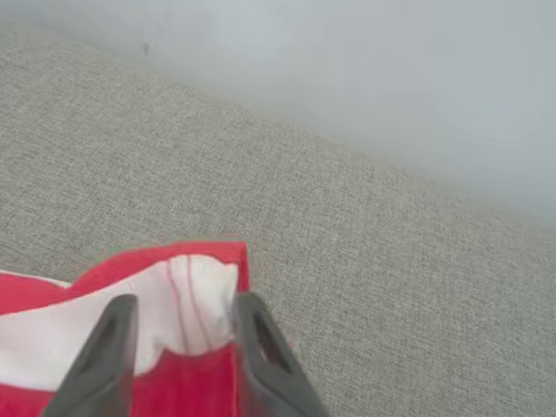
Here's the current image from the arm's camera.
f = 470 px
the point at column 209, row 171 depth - 0.221 m
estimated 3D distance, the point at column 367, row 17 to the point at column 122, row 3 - 0.195 m
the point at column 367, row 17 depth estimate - 0.363 m
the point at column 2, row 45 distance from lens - 0.239 m
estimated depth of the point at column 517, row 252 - 0.251 m
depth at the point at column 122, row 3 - 0.398 m
